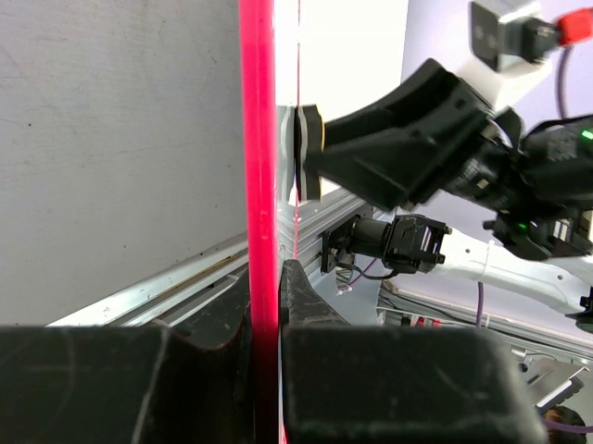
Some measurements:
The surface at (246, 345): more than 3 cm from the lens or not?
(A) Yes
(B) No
(A) Yes
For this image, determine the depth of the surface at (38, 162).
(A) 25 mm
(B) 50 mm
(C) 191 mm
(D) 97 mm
(C) 191 mm
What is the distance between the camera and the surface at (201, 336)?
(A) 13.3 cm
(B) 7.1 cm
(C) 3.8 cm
(B) 7.1 cm
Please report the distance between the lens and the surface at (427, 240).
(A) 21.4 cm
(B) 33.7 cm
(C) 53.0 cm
(C) 53.0 cm
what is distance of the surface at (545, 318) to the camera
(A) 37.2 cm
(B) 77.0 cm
(B) 77.0 cm
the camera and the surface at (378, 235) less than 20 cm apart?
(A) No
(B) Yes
(A) No
